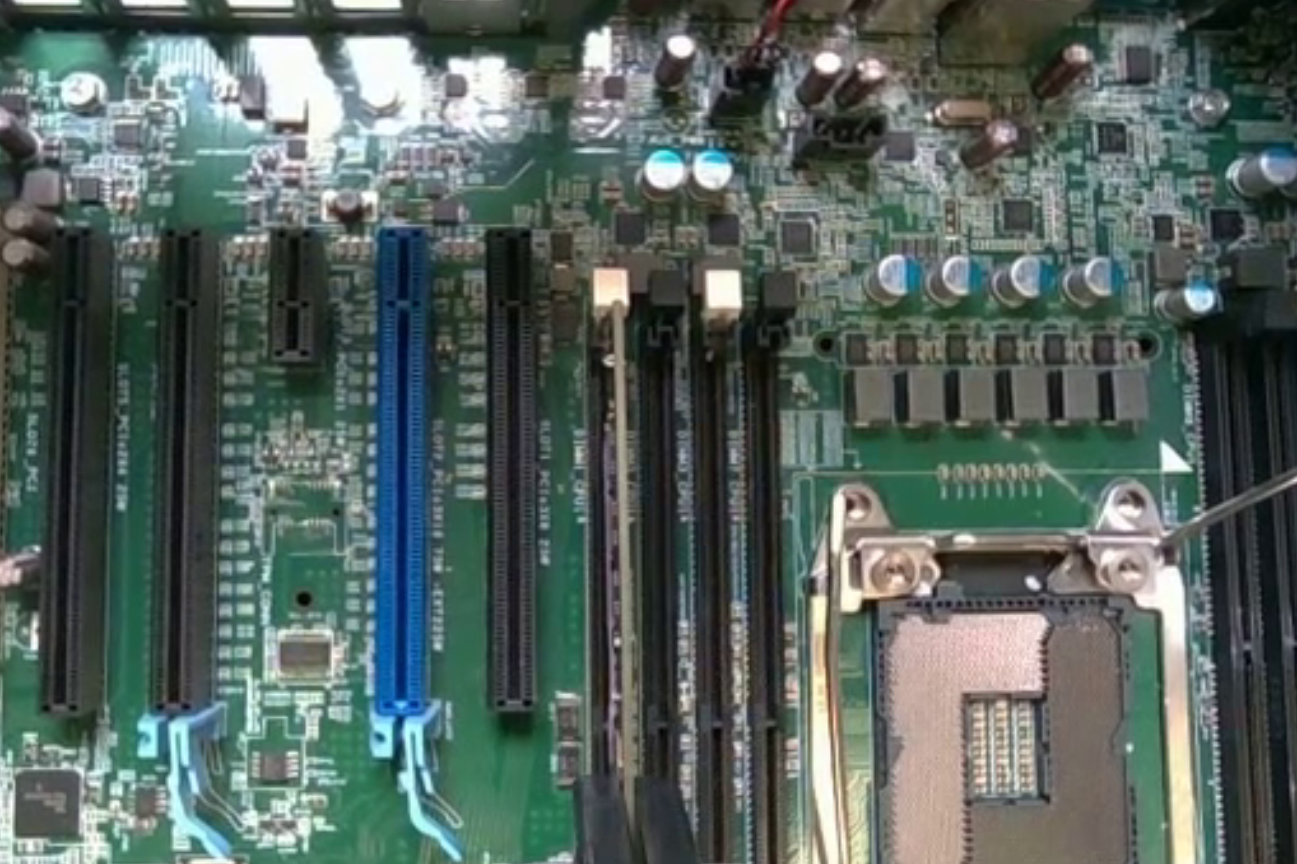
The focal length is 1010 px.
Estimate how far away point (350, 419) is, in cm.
19.5
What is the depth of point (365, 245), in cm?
19.8
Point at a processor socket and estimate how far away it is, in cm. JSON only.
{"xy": [1005, 742], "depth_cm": 19.4}
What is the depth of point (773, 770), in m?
0.192
